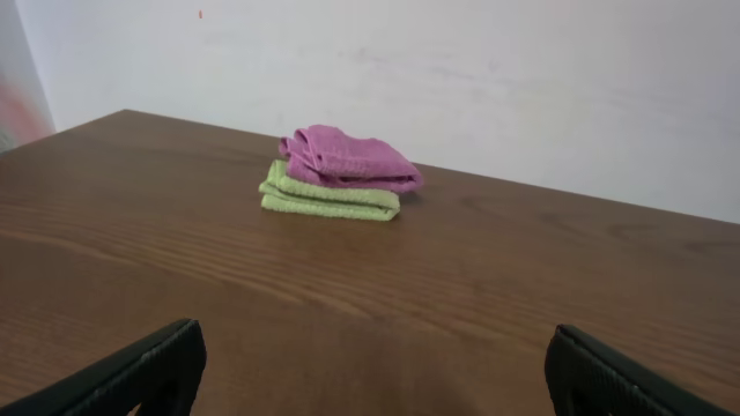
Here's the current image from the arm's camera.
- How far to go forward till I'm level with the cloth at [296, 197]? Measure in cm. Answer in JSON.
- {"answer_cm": 33}
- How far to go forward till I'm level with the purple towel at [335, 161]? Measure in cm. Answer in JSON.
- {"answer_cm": 33}
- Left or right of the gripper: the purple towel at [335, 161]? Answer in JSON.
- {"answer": "left"}
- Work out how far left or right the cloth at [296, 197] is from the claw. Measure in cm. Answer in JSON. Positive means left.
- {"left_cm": 9}
